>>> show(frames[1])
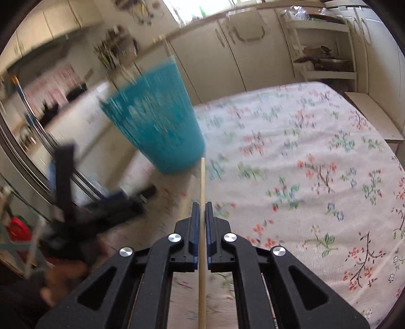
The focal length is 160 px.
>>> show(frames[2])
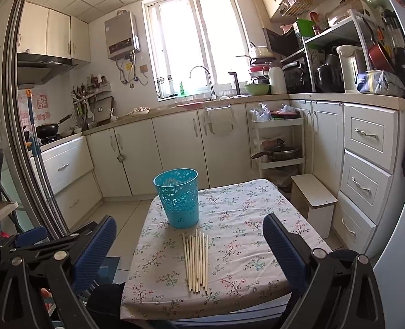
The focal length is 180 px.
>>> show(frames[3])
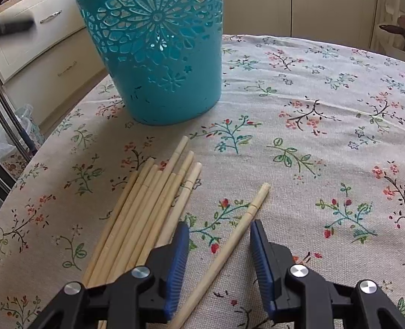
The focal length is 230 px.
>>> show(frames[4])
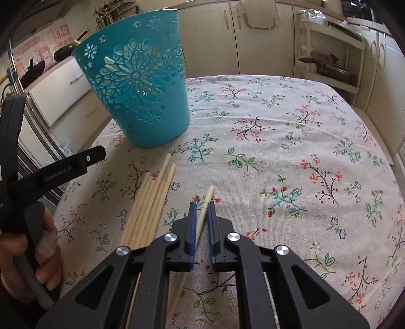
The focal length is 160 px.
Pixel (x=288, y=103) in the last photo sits 8.2 inches from the camera.
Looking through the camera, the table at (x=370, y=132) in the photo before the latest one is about 6.3 inches away.
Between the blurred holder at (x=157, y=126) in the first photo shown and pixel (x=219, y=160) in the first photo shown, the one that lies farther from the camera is pixel (x=219, y=160) in the first photo shown.
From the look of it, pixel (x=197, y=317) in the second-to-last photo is 3.9 inches from the camera.
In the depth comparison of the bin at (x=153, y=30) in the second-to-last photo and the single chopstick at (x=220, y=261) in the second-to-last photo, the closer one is the single chopstick.
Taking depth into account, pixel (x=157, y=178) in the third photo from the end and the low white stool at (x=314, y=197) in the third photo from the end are 31.4 inches apart.
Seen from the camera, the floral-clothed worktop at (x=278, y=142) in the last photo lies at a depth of 6.4 inches.
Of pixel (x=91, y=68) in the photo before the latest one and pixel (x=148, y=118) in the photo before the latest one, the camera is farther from pixel (x=91, y=68) in the photo before the latest one.
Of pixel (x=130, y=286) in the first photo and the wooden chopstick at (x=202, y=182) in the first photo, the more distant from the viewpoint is the wooden chopstick at (x=202, y=182) in the first photo.
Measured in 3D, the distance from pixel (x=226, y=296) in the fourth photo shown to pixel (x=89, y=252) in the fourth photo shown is 5.5 inches.
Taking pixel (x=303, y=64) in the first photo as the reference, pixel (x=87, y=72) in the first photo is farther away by 30.3 inches.
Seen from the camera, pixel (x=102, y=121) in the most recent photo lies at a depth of 45.1 inches.
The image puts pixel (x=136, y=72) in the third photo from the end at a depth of 68.4 inches.
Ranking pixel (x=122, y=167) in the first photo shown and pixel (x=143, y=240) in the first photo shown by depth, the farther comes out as pixel (x=122, y=167) in the first photo shown.
